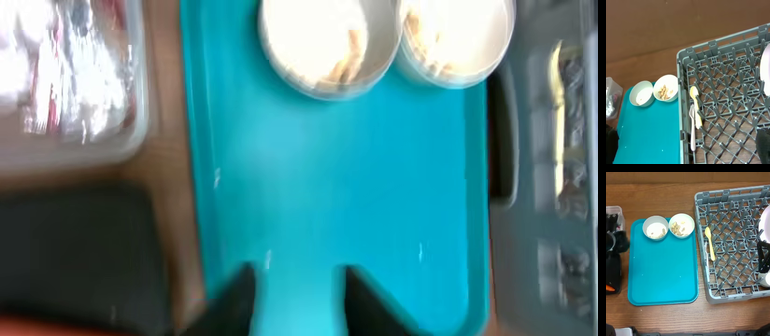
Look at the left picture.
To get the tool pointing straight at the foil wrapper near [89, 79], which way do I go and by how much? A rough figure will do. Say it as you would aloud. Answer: Left by sixteen centimetres, up by three centimetres.
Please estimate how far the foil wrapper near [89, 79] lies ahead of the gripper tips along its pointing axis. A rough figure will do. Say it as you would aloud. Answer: Sixteen centimetres.
